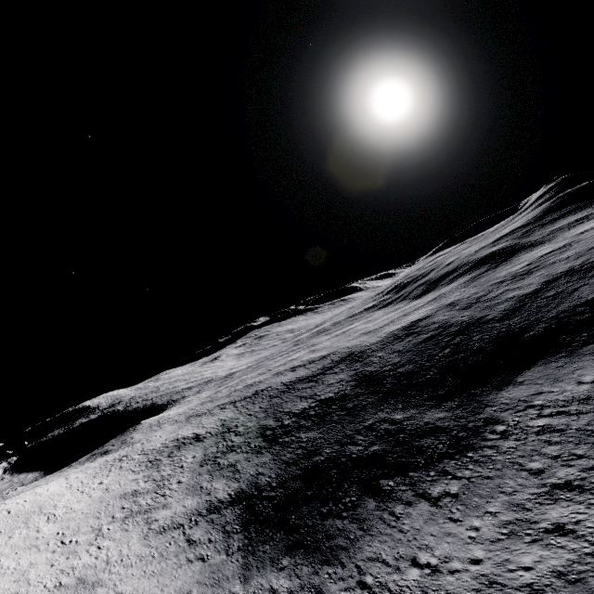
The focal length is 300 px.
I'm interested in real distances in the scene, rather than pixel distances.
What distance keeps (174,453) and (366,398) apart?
43.1 meters

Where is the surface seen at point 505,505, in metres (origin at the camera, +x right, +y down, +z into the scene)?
(15.61, 15.61, 22.25)

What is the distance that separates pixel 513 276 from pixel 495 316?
22368mm

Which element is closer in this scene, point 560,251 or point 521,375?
point 521,375

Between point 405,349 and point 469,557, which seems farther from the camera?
point 405,349

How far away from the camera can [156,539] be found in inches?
1515

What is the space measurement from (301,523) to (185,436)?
4827 cm

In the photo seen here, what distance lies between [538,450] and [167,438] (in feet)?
251

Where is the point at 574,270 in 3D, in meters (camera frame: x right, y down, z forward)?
(47.08, -4.49, 50.47)

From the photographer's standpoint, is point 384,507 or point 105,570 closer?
point 384,507

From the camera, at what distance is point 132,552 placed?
3709 cm

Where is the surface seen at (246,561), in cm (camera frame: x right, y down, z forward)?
(-544, 2841, 3195)

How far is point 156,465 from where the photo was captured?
60.4m

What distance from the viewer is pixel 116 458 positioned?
237ft

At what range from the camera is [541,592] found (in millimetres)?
16047

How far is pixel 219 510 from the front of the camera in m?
40.9

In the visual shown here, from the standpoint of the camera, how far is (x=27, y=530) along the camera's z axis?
4494 centimetres

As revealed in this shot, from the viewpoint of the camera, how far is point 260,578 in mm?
29203

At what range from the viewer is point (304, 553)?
96.6 feet

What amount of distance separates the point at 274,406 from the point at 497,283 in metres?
59.1

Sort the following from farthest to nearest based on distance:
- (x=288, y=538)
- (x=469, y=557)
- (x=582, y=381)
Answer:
(x=288, y=538) > (x=582, y=381) > (x=469, y=557)

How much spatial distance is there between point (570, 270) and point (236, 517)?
6566cm

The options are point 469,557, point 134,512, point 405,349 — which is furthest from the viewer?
point 405,349
